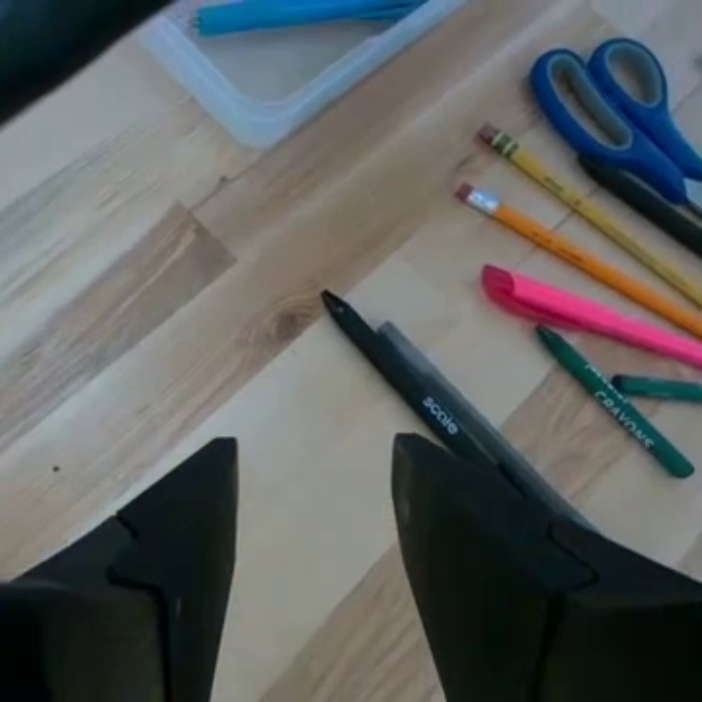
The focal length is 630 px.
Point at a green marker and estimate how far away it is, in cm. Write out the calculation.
Pixel: (576, 363)
Opposite edges: (537, 326), (688, 476)
Size in pixels = √((688 − 537)² + (476 − 326)²) = 213 px
True size ≈ 8.9 cm
Depth = focal length × true size ÷ size in pixels = 630 × 8.9 ÷ 213 = 26.3 cm
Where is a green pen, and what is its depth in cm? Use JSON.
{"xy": [636, 387], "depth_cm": 28.0}
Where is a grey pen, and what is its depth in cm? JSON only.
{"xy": [484, 435], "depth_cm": 26.6}
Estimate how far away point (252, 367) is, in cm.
26.9
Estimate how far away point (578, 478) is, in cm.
26.8
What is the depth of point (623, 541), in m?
0.261
